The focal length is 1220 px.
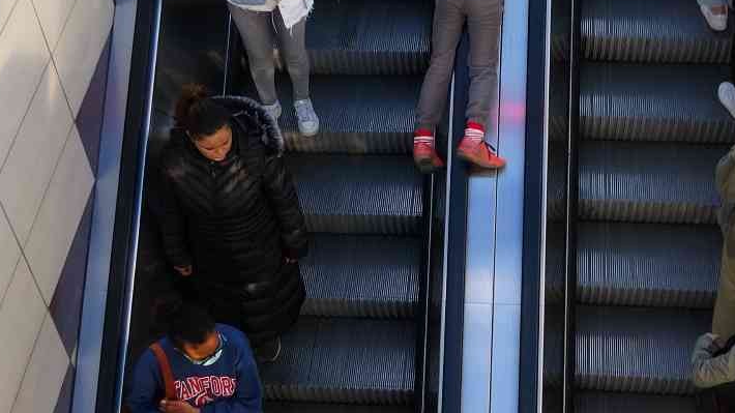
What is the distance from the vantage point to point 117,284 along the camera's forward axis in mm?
4710

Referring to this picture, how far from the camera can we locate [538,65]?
16.2 ft

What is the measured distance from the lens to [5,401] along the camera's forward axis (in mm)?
4059

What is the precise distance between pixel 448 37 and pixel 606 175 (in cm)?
108

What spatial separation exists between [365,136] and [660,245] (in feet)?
4.66

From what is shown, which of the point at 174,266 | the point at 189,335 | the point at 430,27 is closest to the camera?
the point at 189,335

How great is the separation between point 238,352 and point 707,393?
1919 mm

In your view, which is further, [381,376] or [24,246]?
[381,376]

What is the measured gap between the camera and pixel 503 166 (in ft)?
15.8

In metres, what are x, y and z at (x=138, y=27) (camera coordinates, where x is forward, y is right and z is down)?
(4.95, -0.92, -0.72)

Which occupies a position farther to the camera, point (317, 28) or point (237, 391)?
point (317, 28)

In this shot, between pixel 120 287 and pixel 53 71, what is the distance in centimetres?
88

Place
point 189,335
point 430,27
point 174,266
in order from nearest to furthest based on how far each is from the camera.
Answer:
point 189,335
point 174,266
point 430,27

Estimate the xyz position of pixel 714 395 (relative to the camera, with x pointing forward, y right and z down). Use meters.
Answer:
(4.66, 1.33, 0.73)

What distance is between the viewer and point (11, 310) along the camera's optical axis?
13.4 ft

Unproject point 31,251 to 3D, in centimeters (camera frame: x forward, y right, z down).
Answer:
(422, -114, 15)

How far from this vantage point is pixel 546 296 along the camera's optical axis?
15.4 feet

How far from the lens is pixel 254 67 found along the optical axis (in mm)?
5270

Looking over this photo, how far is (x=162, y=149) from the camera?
4875 millimetres

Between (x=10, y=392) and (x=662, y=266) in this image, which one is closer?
(x=10, y=392)

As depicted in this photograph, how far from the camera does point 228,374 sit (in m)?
4.18

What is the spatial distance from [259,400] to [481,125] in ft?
4.62

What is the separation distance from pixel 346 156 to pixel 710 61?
1.76 meters
